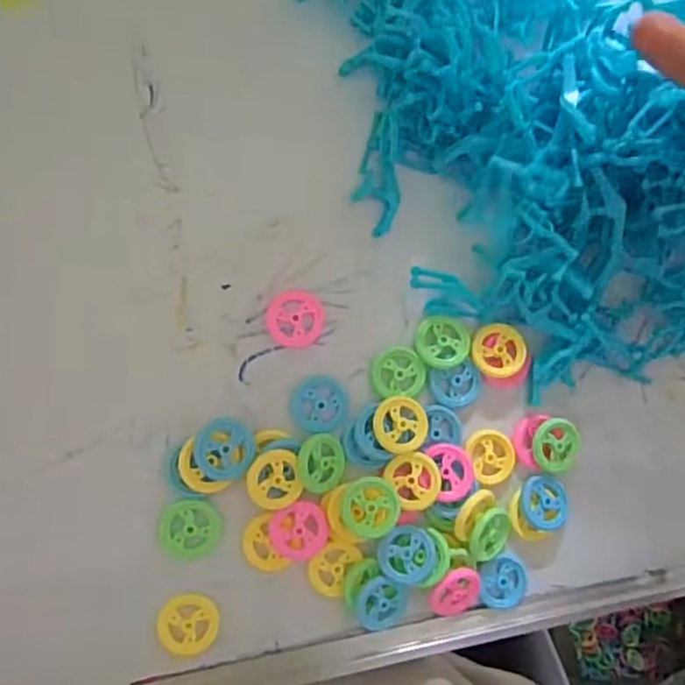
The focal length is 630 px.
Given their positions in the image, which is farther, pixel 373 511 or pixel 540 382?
pixel 540 382

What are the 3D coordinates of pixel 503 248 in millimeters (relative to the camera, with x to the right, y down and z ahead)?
(86, -50, 336)

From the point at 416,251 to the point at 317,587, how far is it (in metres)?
0.19

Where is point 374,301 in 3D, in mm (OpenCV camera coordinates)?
(17, -22, 339)

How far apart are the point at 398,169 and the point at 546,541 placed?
0.22m

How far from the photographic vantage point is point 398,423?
32.7 centimetres

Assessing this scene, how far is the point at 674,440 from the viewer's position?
1.236 ft

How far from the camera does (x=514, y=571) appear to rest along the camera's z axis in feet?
1.14

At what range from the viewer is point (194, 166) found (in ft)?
1.07

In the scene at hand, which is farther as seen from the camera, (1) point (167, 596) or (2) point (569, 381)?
(2) point (569, 381)

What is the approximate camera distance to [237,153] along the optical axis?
0.33m

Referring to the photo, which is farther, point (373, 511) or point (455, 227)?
point (455, 227)

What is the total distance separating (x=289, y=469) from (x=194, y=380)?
6.7 cm

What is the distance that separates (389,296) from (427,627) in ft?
0.60

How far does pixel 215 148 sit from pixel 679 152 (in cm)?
23.1

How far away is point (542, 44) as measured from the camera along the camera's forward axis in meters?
0.32

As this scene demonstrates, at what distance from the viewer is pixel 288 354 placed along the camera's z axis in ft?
1.08

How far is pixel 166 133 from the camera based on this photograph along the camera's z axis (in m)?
0.32

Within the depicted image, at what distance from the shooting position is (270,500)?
31.4 cm

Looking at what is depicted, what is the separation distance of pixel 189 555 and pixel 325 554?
0.228 ft

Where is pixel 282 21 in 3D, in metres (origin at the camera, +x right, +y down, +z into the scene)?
(-0.032, -0.169, 0.332)
